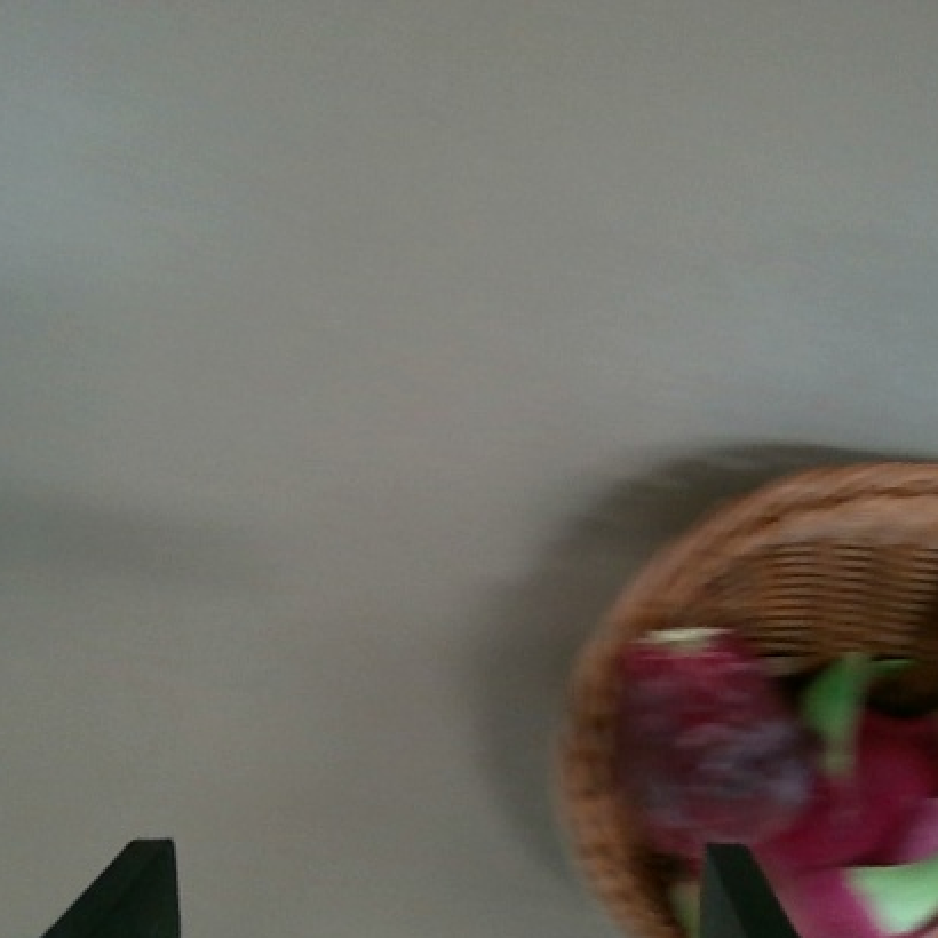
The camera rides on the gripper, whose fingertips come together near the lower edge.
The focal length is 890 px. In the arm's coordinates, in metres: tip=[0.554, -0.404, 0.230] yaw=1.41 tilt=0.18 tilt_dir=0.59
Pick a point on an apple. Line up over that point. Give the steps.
Apple: at (705, 740)
Going straight down, the gripper lands at: (404, 584)
Error right in the picture: about 0.107 m
Error up in the picture: about -0.043 m
Picture right, in the arm's axes = (cos(yaw), sin(yaw)) = (cos(1.41), sin(1.41)) = (0.160, 0.987)
Picture up, in the arm's axes = (-sin(yaw), cos(yaw)) = (-0.987, 0.160)
Move = error right * picture right + error up * picture up = 0.107 * (0.160, 0.987) + (-0.043) * (-0.987, 0.160) = (0.060, 0.099) m
Goal = tip + move = (0.554, -0.404) + (0.060, 0.099) = (0.614, -0.305) m
Length of the move = sqrt(0.060^2 + 0.099^2) = 0.116 m
Already lined up (within 0.02 m)? 0.116 >= 0.02, so no
